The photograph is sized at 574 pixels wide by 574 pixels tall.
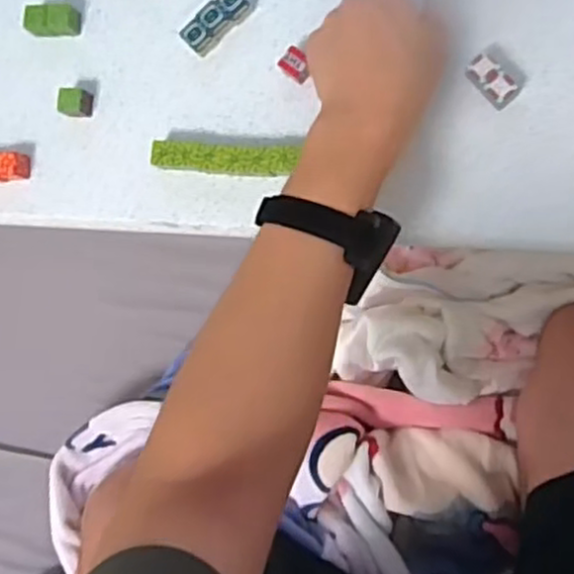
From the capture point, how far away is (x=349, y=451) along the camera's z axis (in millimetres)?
722

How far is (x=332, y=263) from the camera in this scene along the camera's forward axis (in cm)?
45.5

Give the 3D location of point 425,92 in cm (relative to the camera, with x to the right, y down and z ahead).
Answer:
(9.7, -13.6, 48.7)

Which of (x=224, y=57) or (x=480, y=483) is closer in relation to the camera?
(x=224, y=57)

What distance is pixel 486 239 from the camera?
1.822 ft

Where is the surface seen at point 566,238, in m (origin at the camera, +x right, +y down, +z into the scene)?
(0.220, -0.038, 0.543)

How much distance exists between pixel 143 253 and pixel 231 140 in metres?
0.429

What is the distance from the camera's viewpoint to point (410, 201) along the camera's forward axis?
0.564 metres

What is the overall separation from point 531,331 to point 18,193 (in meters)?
0.528

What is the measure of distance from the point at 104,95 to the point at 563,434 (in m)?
0.518

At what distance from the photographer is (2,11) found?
679 millimetres

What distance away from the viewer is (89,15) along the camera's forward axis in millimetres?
655

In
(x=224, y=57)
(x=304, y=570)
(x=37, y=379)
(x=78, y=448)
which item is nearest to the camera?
(x=224, y=57)

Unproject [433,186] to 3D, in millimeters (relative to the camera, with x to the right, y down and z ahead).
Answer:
(118, -81, 562)

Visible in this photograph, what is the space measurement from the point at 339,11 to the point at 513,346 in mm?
425

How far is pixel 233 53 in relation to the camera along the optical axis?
61.4 cm

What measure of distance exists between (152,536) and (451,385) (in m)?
0.428

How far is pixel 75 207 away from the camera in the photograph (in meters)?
0.660

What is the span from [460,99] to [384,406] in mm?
354

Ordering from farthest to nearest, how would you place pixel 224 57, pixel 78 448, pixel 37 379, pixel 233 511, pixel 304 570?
pixel 37 379 > pixel 78 448 > pixel 304 570 > pixel 224 57 > pixel 233 511

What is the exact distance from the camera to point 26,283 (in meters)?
1.051

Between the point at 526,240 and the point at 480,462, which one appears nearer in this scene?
the point at 526,240

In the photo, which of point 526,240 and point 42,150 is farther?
point 42,150
